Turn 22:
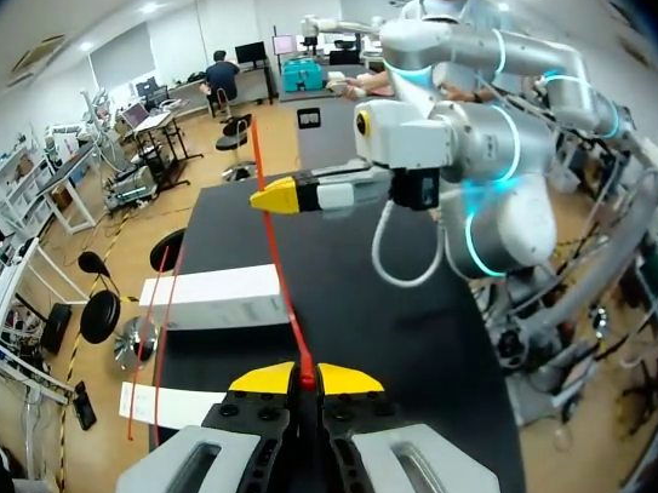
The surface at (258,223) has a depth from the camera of 26.2 inches.
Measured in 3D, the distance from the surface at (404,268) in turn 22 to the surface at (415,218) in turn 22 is 6.9 inches.
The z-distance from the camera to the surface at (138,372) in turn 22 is 41.9 inches.
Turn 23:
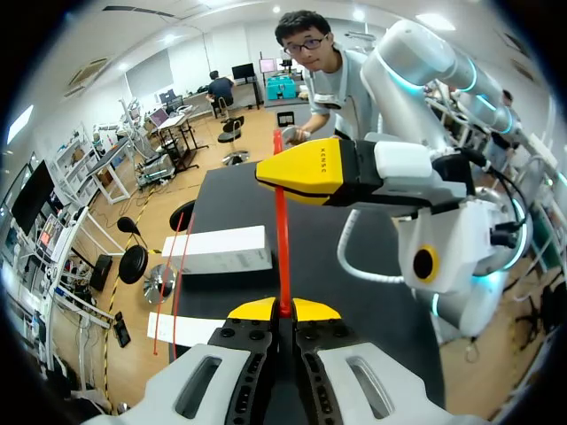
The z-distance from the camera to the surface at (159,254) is 57.7 inches.
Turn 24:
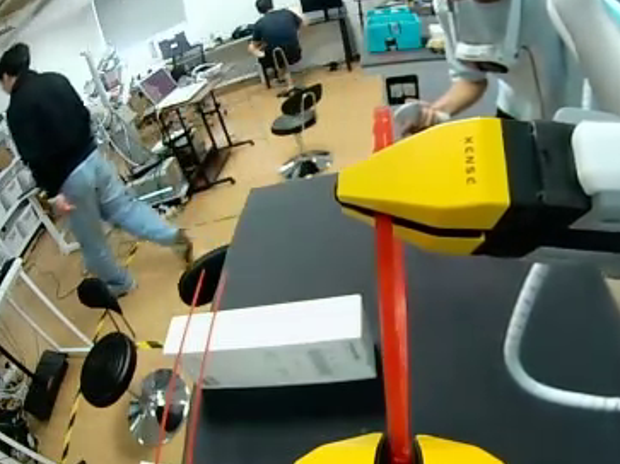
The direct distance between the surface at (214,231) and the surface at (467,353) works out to 81.7 inches.
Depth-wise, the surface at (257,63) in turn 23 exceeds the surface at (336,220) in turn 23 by 107.3 inches.
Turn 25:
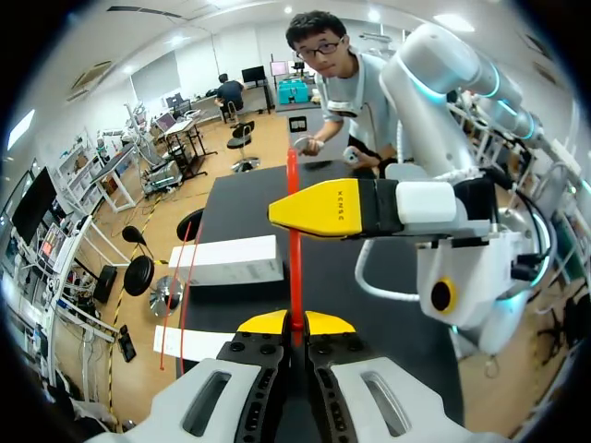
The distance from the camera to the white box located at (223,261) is 15.7 inches.
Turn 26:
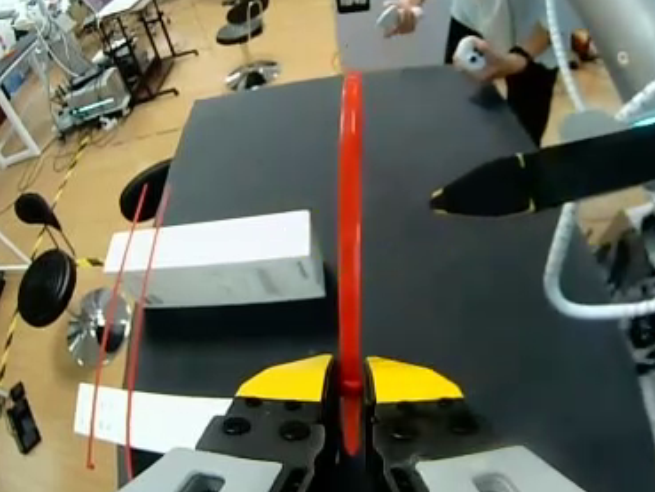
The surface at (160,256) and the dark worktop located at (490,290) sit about 16.6 inches from each other.
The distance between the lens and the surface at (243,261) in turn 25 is 15.7 inches.
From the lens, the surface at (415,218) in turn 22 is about 26.0 inches away.
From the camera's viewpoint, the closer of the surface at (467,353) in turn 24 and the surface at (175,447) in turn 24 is the surface at (467,353) in turn 24.
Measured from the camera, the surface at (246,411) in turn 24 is 18.5 inches away.
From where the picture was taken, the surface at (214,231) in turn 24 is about 91.5 inches away.
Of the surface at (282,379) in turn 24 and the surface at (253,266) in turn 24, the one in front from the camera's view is the surface at (282,379) in turn 24.
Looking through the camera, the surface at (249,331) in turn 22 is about 18.1 inches away.
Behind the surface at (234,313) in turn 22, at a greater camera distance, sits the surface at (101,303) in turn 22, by 20.8 inches.
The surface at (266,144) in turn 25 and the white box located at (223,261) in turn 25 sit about 106.6 inches from each other.
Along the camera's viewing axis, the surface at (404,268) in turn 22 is 21.7 inches out.
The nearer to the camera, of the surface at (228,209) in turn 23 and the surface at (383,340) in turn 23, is the surface at (383,340) in turn 23.
